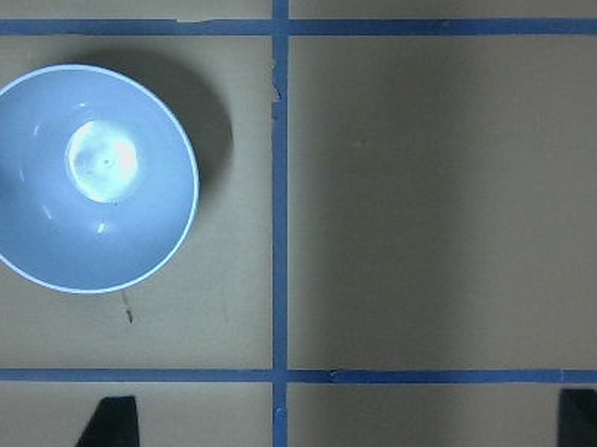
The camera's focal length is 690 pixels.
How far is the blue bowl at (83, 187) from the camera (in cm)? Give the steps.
Physical size ≈ 13.4 cm
Opposite edges: (79, 65), (79, 292)
Apparent size = 292 − 65 = 227 px
Depth = focal length × physical size / apparent size = 690 × 13.4 / 227 = 40.7 cm
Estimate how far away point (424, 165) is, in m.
0.442
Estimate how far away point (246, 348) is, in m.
0.474
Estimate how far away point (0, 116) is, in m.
0.396
